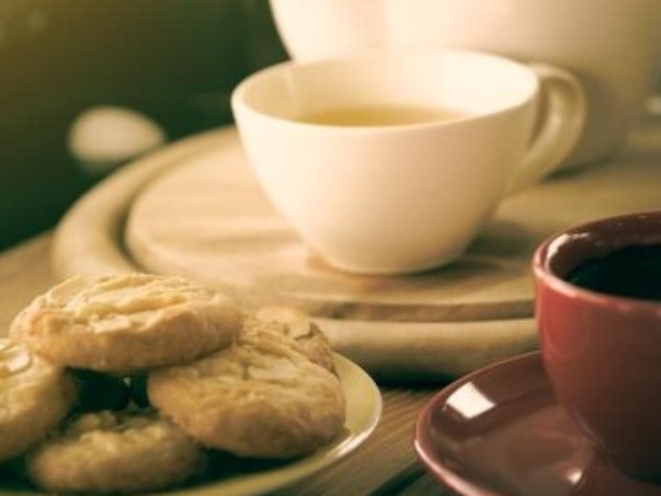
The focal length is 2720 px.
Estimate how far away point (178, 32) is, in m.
1.134
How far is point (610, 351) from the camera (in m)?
0.701
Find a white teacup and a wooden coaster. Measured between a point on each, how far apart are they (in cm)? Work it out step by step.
White teacup: pixel (401, 147), depth: about 83.5 cm
Wooden coaster: pixel (481, 280), depth: about 86.8 cm
Offset across the image: about 4.7 cm
Depth offset = 86.8 - 83.5 = 3.3 cm
Straight-line distance = sqrt(offset across the image^2 + depth offset^2) = sqrt(4.7^2 + 3.3^2) = 5.7 cm
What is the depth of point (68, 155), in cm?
107.7
